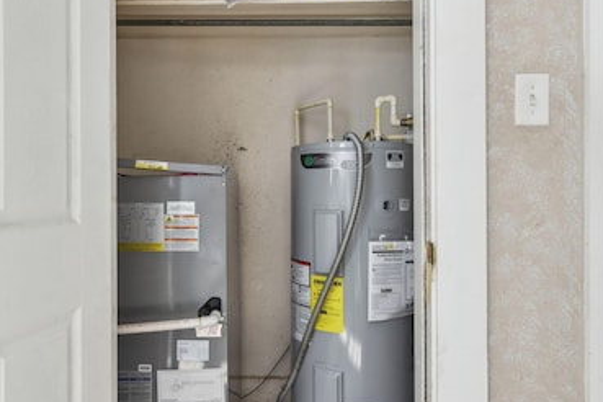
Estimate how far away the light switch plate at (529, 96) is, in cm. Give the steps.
Opposite edges: (531, 73), (531, 126)
Real size ≈ 11.7 cm
Size in the image = 126 − 73 = 53 px
Focal length ≈ 510 px
Distance from the camera = focal length × real size ÷ size in the image = 510 × 11.7 ÷ 53 = 112.6 cm
